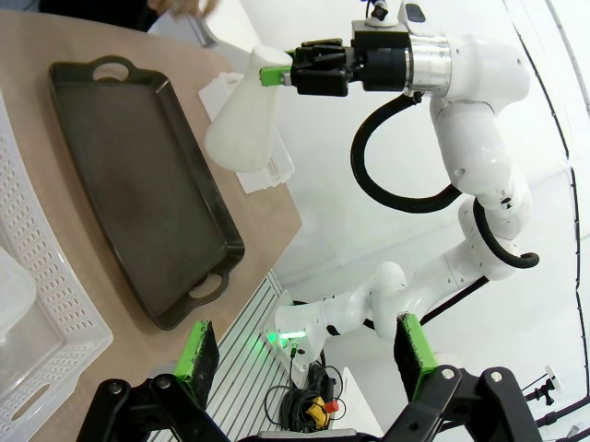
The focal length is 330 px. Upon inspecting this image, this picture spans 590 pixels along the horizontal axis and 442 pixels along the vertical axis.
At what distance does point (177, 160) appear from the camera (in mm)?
567

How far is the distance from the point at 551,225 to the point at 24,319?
85.35 inches

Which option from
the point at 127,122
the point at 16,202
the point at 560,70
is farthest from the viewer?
the point at 560,70

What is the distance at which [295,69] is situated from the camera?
1.107 feet

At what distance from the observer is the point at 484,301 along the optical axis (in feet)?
5.611

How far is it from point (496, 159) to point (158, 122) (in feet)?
1.762

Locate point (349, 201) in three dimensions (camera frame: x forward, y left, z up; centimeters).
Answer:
(179.8, -30.1, 12.6)

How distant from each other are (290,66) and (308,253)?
1670 mm

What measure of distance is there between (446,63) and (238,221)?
510mm

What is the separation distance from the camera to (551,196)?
1494 millimetres

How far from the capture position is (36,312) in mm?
255

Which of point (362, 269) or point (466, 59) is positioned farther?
point (362, 269)

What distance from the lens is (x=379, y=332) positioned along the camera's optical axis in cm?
86.1

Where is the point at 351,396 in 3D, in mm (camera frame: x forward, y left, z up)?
(1246, -237, -709)

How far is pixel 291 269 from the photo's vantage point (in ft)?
6.694

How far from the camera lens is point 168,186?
0.525 meters

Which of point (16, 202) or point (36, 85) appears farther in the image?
point (36, 85)

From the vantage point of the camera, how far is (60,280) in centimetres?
24.3

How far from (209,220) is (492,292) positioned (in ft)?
5.713

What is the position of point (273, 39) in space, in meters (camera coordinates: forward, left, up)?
(1.452, 0.101, 0.897)

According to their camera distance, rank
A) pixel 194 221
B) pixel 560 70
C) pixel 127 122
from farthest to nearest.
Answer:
pixel 560 70
pixel 194 221
pixel 127 122

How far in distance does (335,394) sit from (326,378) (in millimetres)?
85
